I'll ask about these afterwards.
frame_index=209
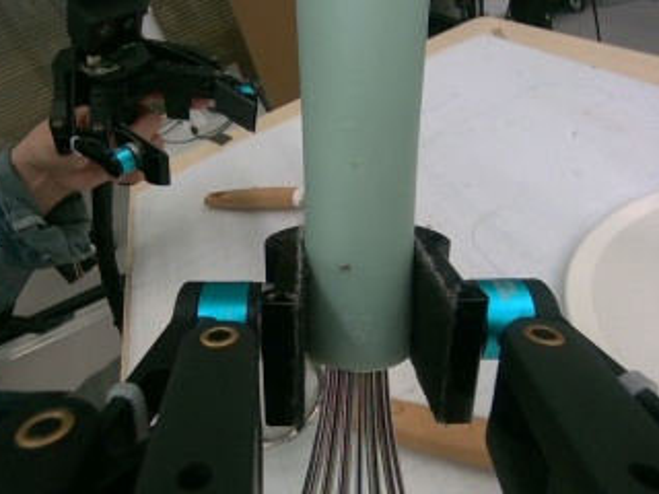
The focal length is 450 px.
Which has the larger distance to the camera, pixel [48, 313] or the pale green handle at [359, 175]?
pixel [48, 313]
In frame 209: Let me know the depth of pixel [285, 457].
9.9 in
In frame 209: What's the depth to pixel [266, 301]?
3.0 in
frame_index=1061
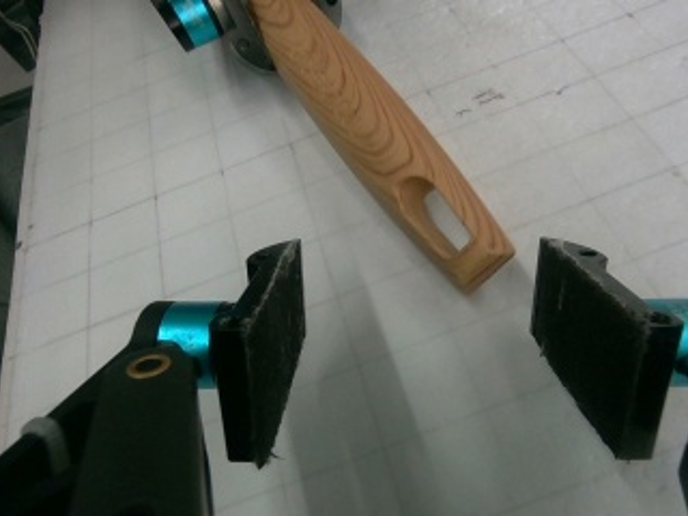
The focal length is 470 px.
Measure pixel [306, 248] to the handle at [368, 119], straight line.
1.6 in
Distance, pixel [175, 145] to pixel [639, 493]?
6.5 in
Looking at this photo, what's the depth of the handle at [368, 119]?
4.8 in
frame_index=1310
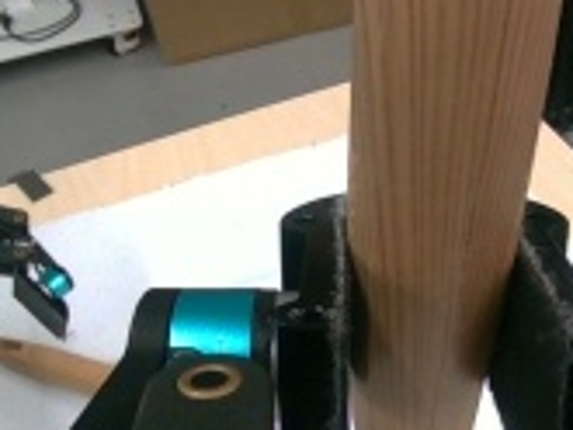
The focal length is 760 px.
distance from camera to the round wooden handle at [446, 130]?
3.0 in
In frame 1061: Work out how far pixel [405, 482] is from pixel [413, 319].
1.5 in
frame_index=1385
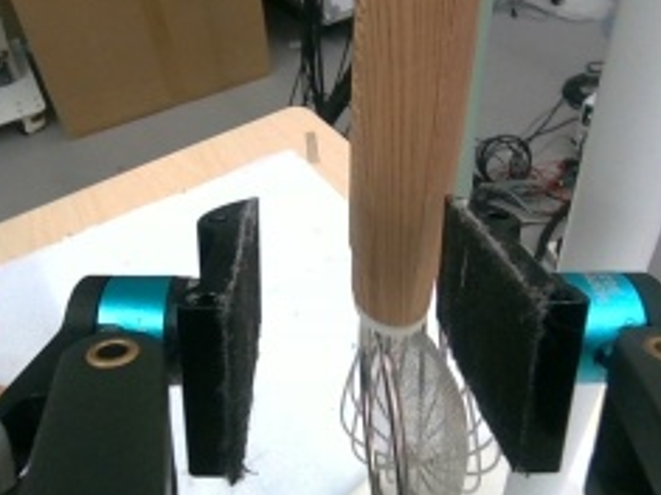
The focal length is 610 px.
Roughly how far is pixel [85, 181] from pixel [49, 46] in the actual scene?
16.4 in
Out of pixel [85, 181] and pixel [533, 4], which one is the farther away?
pixel [533, 4]
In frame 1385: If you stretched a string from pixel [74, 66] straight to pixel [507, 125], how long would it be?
52.2 in
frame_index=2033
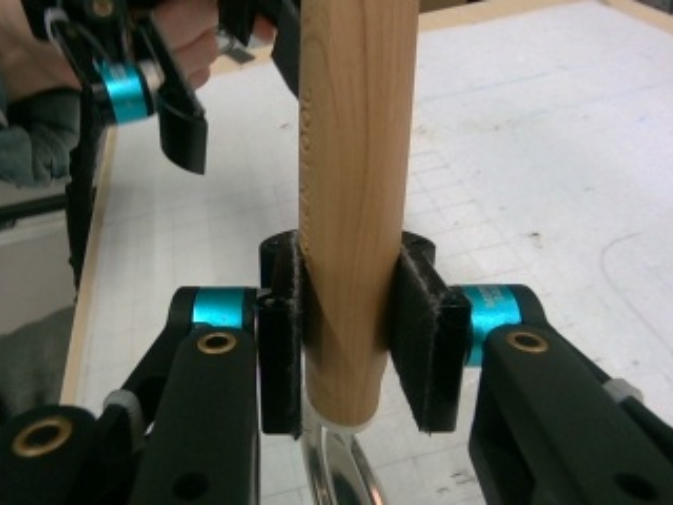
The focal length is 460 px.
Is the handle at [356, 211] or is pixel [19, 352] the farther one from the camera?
pixel [19, 352]
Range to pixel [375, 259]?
3.4 in
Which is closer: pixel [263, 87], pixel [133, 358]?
pixel [133, 358]
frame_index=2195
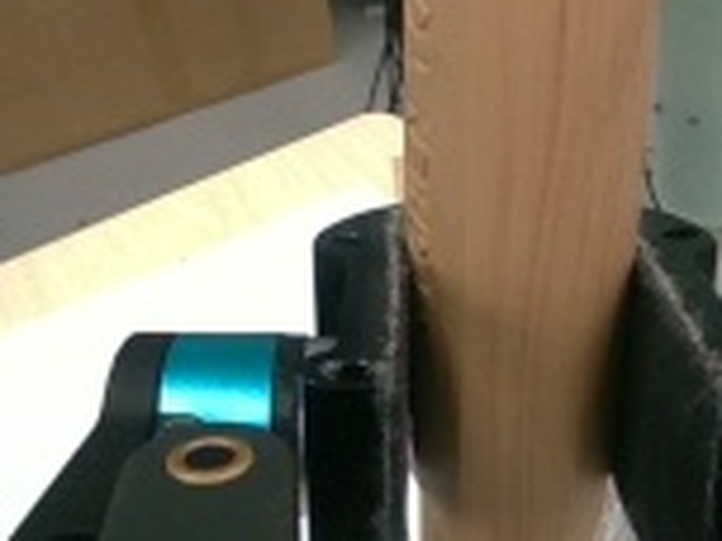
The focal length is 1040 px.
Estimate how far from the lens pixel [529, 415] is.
3.7 in
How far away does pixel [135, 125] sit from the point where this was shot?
81.9 in
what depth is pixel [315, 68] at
85.8 in
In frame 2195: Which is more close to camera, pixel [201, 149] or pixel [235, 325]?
pixel [235, 325]
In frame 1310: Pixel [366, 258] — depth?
3.5 in
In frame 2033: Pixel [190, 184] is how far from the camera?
13.1 in
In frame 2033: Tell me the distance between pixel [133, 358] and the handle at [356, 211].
7.5 in
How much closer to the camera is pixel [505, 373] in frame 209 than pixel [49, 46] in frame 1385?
65.7 in
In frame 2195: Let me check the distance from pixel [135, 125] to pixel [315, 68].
15.5 in
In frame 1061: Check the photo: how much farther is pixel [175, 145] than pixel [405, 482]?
2.7 in
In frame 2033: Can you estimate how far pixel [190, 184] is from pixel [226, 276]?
4.1 in
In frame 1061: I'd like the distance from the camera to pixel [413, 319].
4.5 in
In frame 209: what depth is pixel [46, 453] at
1.9 in
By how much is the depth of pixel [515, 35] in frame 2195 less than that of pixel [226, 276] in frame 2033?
7.2 in
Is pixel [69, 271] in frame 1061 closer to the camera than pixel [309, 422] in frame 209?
yep
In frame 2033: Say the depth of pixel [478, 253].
10.4 in
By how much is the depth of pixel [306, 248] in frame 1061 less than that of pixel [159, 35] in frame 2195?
73.4 in
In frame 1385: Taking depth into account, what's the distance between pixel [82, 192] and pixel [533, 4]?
88.0 in
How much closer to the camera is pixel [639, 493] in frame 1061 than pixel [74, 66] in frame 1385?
67.7 in
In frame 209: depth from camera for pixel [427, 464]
8.9 in
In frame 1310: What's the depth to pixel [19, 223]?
16.6 in
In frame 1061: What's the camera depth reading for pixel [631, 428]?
2.5 in
